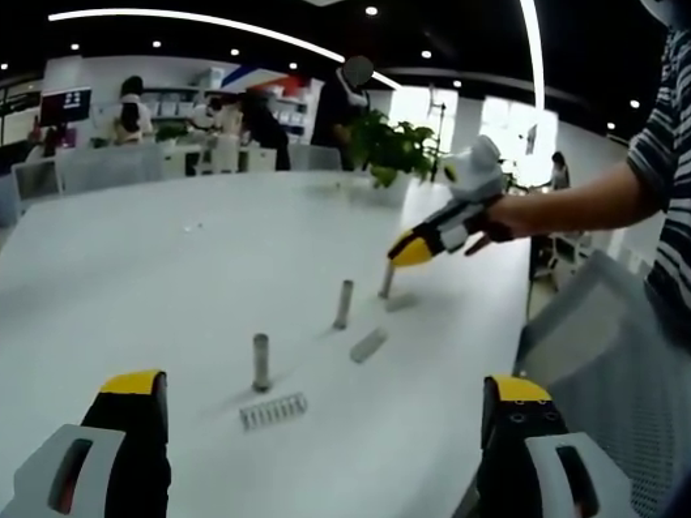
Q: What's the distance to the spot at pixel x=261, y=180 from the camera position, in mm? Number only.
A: 1073
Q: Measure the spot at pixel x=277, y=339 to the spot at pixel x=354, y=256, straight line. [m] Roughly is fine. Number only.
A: 0.26
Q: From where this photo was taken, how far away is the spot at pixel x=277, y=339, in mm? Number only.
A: 272
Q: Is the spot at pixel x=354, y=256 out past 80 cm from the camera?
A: No
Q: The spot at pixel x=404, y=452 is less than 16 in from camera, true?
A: Yes
